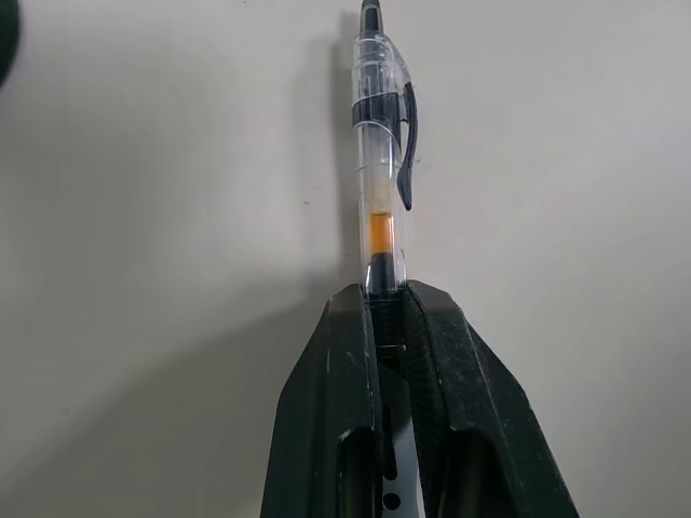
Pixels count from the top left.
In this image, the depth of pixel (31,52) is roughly 10.1 centimeters.
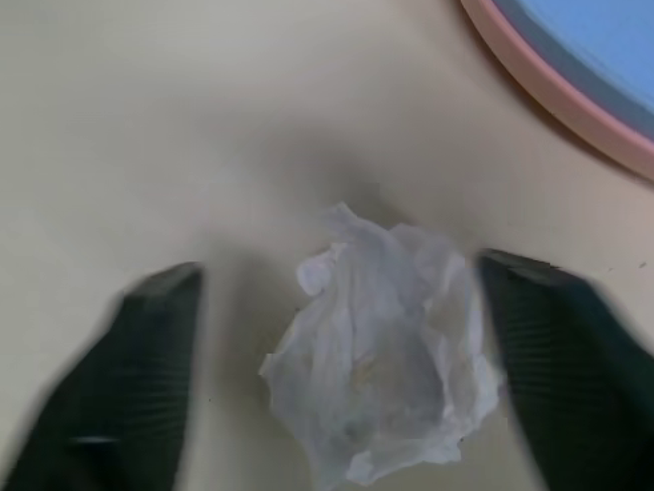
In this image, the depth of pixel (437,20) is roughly 16.3 centimeters.
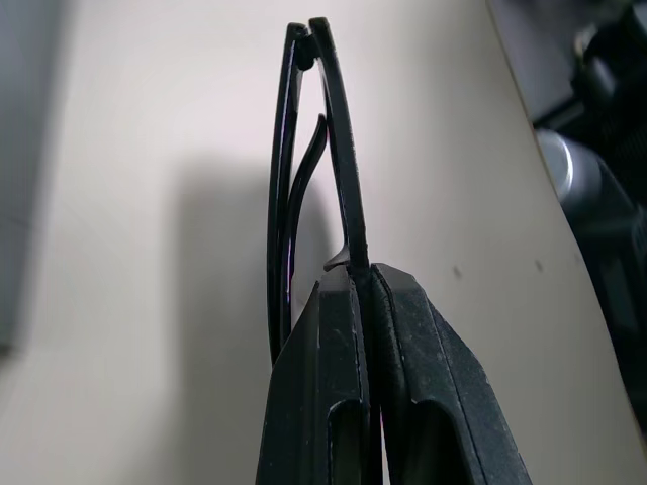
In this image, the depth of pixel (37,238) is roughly 12.0 centimeters.
